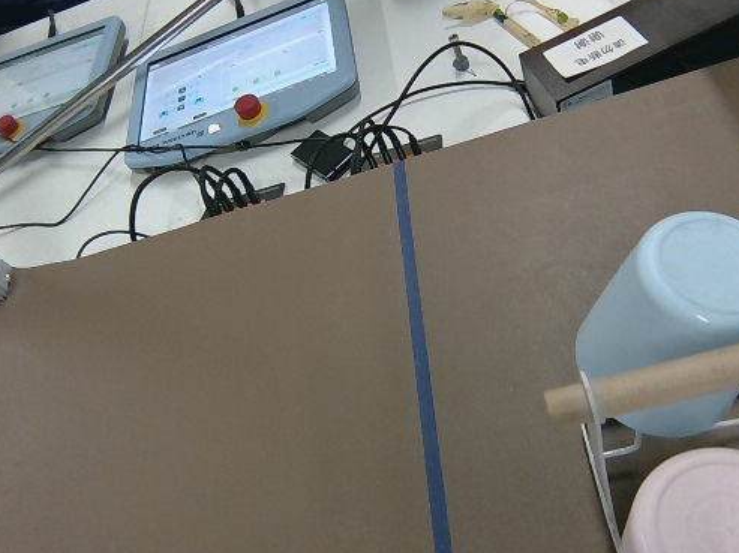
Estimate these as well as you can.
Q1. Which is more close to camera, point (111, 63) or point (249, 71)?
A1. Point (249, 71)

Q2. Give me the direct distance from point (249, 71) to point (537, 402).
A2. Around 59.7 cm

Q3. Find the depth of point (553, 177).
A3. Around 50.8 cm

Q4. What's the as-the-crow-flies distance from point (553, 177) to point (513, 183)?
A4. Around 3.0 cm

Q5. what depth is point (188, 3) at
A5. Around 106.3 cm

